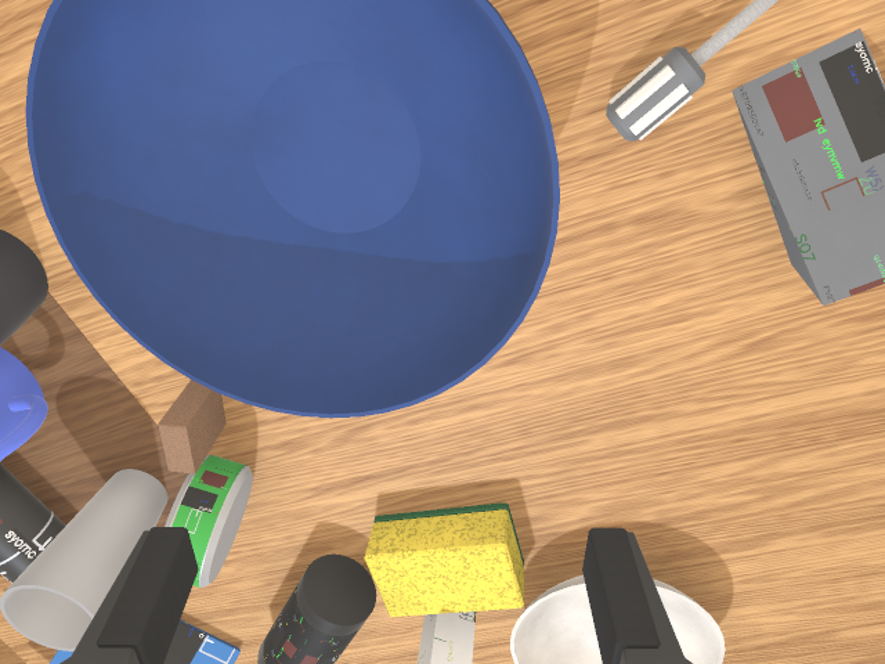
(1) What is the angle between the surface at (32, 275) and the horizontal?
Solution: 83°
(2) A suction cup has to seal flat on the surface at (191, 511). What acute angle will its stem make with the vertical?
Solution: 54°
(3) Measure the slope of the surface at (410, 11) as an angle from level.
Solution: 37°
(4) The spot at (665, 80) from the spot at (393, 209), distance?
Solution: 155 mm
